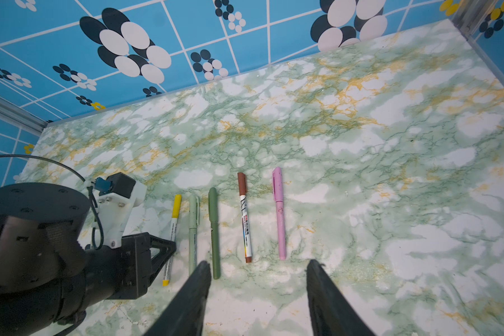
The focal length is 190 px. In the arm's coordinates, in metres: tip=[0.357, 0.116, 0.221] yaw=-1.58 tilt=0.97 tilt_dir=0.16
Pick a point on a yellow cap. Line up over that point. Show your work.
Yellow cap: at (179, 196)
Where the gripper would land: (288, 269)
Error right in the picture ≈ -0.195 m
Error up in the picture ≈ 0.115 m
Picture right, in the arm's axes = (cos(yaw), sin(yaw)) = (cos(-1.58), sin(-1.58)) = (-0.009, -1.000)
Picture up, in the arm's axes = (-sin(yaw), cos(yaw)) = (1.000, -0.009)
Move = error right × picture right + error up × picture up = -0.195 × (-0.009, -1.000) + 0.115 × (1.000, -0.009) = (0.117, 0.194) m
Goal = tip + move = (0.357, 0.116) + (0.117, 0.194) = (0.474, 0.310) m
Length of the move = √(0.117² + 0.194²) = 0.227 m
Already lined up (within 0.02 m)? 0.227 ≥ 0.02, so no
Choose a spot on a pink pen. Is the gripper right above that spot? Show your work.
Pink pen: at (276, 175)
Where the gripper would land: (288, 269)
Error right in the picture ≈ -0.007 m
Error up in the picture ≈ 0.133 m
Picture right, in the arm's axes = (cos(yaw), sin(yaw)) = (cos(-1.58), sin(-1.58)) = (-0.009, -1.000)
Picture up, in the arm's axes = (-sin(yaw), cos(yaw)) = (1.000, -0.009)
Move = error right × picture right + error up × picture up = -0.007 × (-0.009, -1.000) + 0.133 × (1.000, -0.009) = (0.133, 0.006) m
Goal = tip + move = (0.357, 0.116) + (0.133, 0.006) = (0.490, 0.122) m
Length of the move = √(0.133² + 0.006²) = 0.133 m
Lined up (within 0.02 m)? 0.133 ≥ 0.02, so no
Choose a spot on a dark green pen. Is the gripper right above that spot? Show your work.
Dark green pen: at (212, 194)
Where the gripper would land: (288, 269)
Error right in the picture ≈ -0.124 m
Error up in the picture ≈ 0.113 m
Picture right, in the arm's axes = (cos(yaw), sin(yaw)) = (cos(-1.58), sin(-1.58)) = (-0.009, -1.000)
Picture up, in the arm's axes = (-sin(yaw), cos(yaw)) = (1.000, -0.009)
Move = error right × picture right + error up × picture up = -0.124 × (-0.009, -1.000) + 0.113 × (1.000, -0.009) = (0.114, 0.123) m
Goal = tip + move = (0.357, 0.116) + (0.114, 0.123) = (0.471, 0.239) m
Length of the move = √(0.114² + 0.123²) = 0.168 m
Lined up (within 0.02 m)? 0.168 ≥ 0.02, so no
